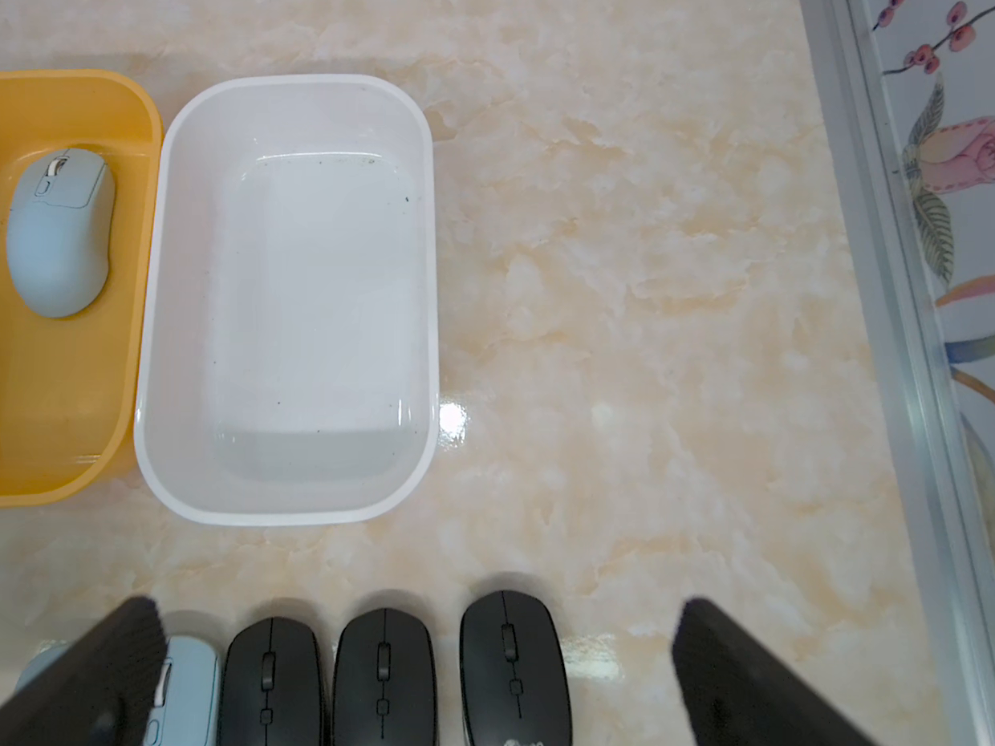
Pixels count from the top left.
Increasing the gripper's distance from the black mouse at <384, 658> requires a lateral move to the right.
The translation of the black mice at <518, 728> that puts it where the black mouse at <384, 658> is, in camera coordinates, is 7.1 cm to the left, 2.5 cm up and 1.6 cm forward.
